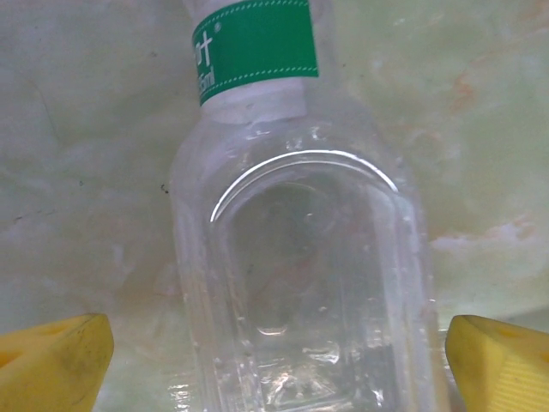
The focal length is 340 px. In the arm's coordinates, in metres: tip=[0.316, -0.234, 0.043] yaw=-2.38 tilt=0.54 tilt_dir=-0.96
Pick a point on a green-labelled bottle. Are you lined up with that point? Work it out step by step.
Green-labelled bottle: at (300, 284)
Where the gripper would land: (271, 289)
Gap right in the image ≈ 0.011 m
Gap up in the image ≈ 0.002 m
Image right, in the arm's axes = (cos(yaw), sin(yaw)) = (cos(-2.38), sin(-2.38)) = (-0.724, -0.690)
Image up, in the arm's axes = (-sin(yaw), cos(yaw)) = (0.690, -0.724)
Move = gap right × image right + gap up × image up = 0.011 × (-0.724, -0.690) + 0.002 × (0.690, -0.724) = (-0.007, -0.009) m
Target = tip + move = (0.316, -0.234) + (-0.007, -0.009) = (0.309, -0.243) m
Length of the move = √((-0.007)² + (-0.009)²) = 0.011 m
Lined up (within 0.02 m)? 0.011 < 0.02, so yes
